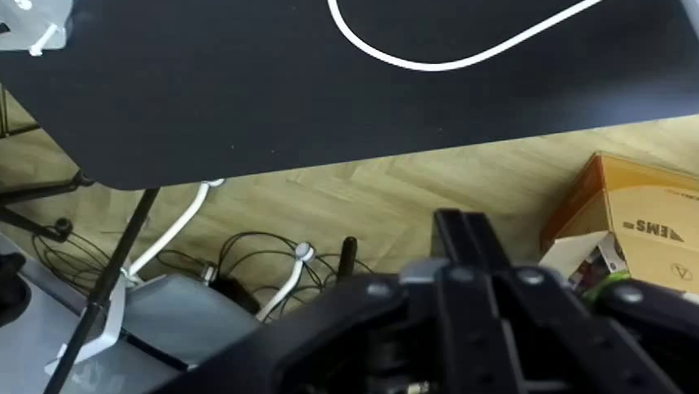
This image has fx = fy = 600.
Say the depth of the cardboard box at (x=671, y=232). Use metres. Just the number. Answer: 1.568
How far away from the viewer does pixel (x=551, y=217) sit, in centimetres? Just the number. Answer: 197.9
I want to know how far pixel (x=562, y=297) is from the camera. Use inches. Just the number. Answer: 4.7
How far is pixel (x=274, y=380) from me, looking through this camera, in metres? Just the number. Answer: 0.095
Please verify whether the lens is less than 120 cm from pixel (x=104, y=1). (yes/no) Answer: yes
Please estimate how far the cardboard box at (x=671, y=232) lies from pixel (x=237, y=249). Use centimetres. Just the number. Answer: 156.6
